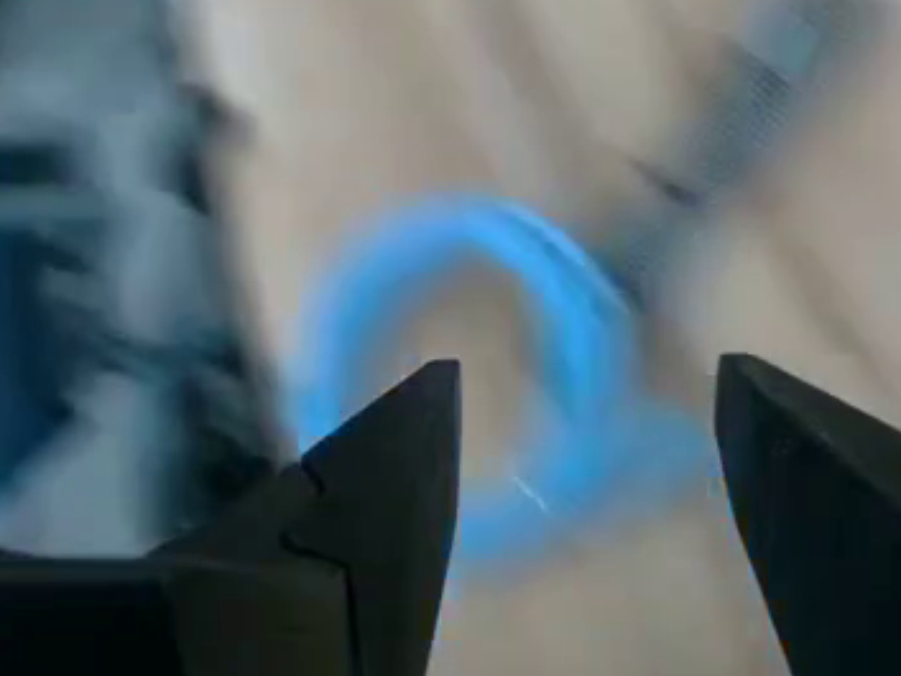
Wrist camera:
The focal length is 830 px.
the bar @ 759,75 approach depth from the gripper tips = 17 cm.
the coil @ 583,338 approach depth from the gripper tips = 14 cm.
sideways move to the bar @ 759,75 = Right: 7 cm.
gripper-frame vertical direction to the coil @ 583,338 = Down.
